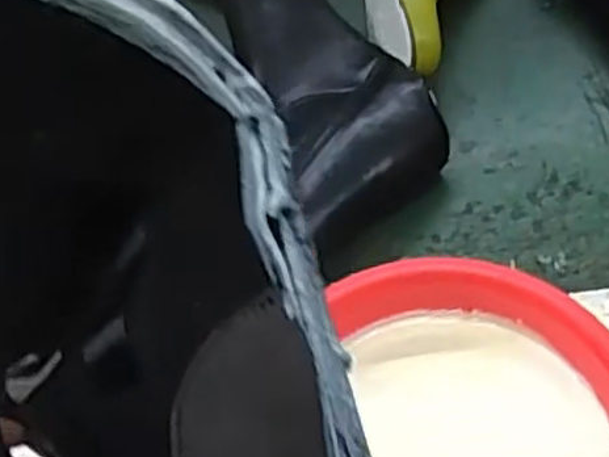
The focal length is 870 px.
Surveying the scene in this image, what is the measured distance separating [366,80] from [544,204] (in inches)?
5.64

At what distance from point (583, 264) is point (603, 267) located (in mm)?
12

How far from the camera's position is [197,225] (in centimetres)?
20.5

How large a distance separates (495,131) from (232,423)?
0.418 metres

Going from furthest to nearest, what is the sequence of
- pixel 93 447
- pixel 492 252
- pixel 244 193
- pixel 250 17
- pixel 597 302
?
1. pixel 250 17
2. pixel 492 252
3. pixel 597 302
4. pixel 93 447
5. pixel 244 193

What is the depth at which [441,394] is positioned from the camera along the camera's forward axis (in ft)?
1.359

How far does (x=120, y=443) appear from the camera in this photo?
234 mm

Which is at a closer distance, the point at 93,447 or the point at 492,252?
the point at 93,447

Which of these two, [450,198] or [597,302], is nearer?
[597,302]

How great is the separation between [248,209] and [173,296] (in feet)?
0.117

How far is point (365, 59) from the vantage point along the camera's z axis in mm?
586

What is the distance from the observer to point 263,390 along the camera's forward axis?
0.203 m

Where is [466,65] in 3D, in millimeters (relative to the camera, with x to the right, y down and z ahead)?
(119, -120, 629)

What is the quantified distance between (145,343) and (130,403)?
19mm

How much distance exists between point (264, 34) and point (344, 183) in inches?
5.49

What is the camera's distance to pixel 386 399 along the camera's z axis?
41.4 cm

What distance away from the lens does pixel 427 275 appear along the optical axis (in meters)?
0.417

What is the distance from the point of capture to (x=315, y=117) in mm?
547

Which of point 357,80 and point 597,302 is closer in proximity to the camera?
point 597,302

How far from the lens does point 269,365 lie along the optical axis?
0.199 metres

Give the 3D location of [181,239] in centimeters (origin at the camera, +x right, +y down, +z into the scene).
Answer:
(-2.8, 0.2, 20.8)

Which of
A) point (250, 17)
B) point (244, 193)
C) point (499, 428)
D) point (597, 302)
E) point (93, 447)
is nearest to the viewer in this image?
point (244, 193)

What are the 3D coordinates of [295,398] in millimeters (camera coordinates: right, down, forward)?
(-2, 38, 199)
